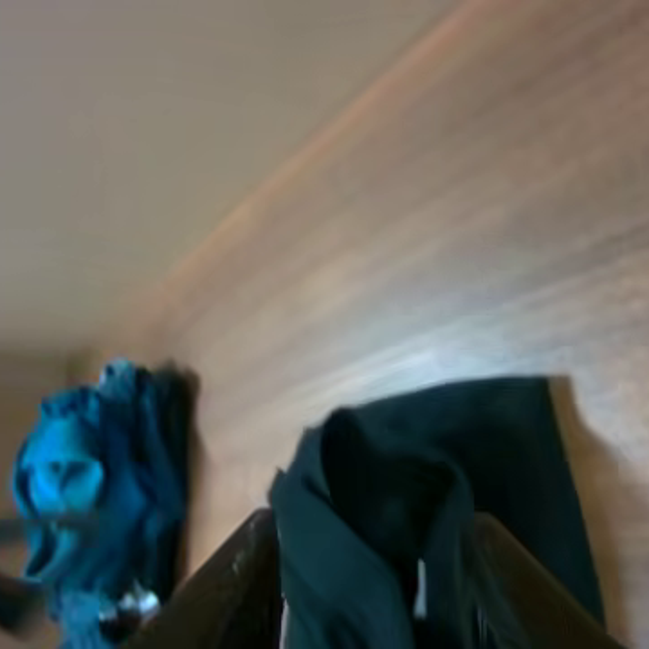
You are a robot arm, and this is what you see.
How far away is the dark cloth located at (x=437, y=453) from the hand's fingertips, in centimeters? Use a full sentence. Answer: From the end effector fingertips to the dark cloth located at (x=437, y=453) it is 26.9 centimeters.
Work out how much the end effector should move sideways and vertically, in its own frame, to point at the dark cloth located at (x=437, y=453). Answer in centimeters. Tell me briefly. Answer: Shift 3.2 centimeters right and 15.0 centimeters down.
